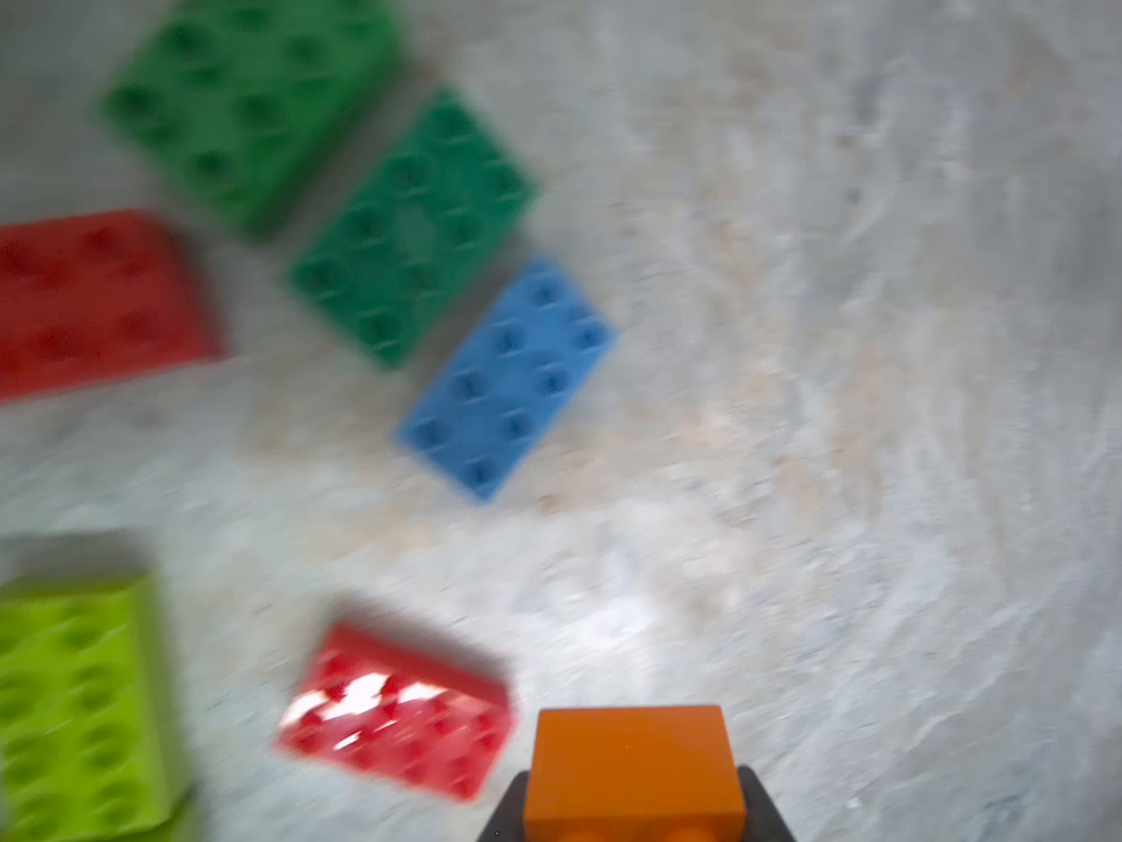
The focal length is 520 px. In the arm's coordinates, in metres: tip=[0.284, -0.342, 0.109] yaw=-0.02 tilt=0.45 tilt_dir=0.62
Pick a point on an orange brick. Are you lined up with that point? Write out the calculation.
Orange brick: at (634, 760)
Going straight down, the gripper lands at: (636, 786)
Error right in the picture ≈ -0.005 m
Error up in the picture ≈ 0.017 m
Picture right, in the arm's axes = (cos(yaw), sin(yaw)) = (cos(-0.02), sin(-0.02)) = (1.000, -0.020)
Picture up, in the arm's axes = (-sin(yaw), cos(yaw)) = (0.020, 1.000)
Move = error right * picture right + error up * picture up = -0.005 * (1.000, -0.020) + 0.017 * (0.020, 1.000) = (-0.005, 0.017) m
Goal = tip + move = (0.284, -0.342) + (-0.005, 0.017) = (0.279, -0.325) m
Length of the move = sqrt((-0.005)^2 + 0.017^2) = 0.018 m
Lined up (within 0.02 m)? 0.018 < 0.02, so yes
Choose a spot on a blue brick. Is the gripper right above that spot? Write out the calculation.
Blue brick: at (507, 377)
Going straight down, the gripper lands at: (636, 786)
Error right in the picture ≈ -0.009 m
Error up in the picture ≈ 0.069 m
Picture right, in the arm's axes = (cos(yaw), sin(yaw)) = (cos(-0.02), sin(-0.02)) = (1.000, -0.020)
Picture up, in the arm's axes = (-sin(yaw), cos(yaw)) = (0.020, 1.000)
Move = error right * picture right + error up * picture up = -0.009 * (1.000, -0.020) + 0.069 * (0.020, 1.000) = (-0.008, 0.069) m
Goal = tip + move = (0.284, -0.342) + (-0.008, 0.069) = (0.276, -0.273) m
Length of the move = sqrt((-0.008)^2 + 0.069^2) = 0.069 m
Lined up (within 0.02 m)? 0.069 >= 0.02, so no
